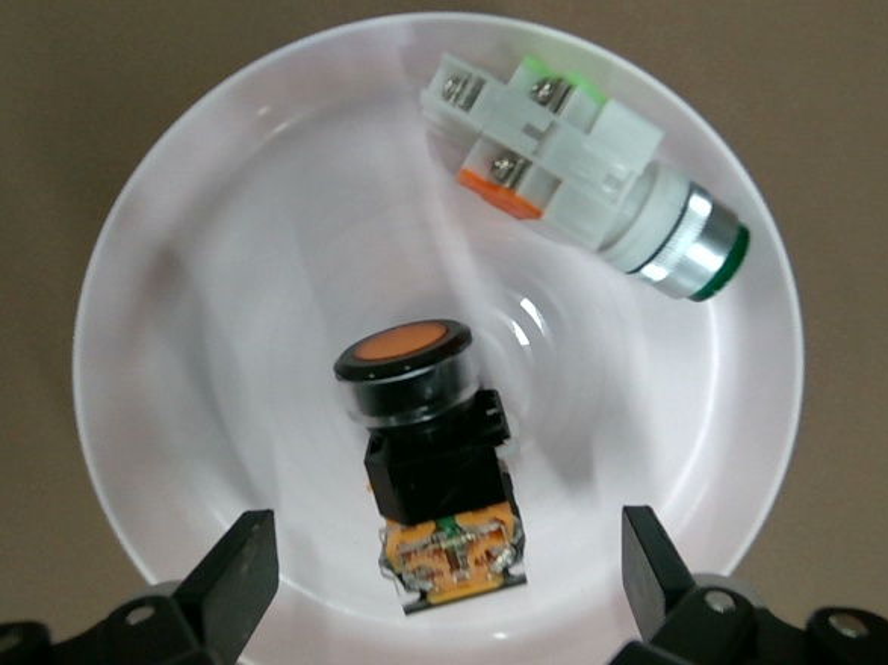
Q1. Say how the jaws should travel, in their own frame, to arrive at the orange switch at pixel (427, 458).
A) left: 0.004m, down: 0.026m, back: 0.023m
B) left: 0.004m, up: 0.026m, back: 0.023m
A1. B

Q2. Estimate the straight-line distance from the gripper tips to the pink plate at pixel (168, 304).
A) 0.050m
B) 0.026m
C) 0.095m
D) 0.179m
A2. C

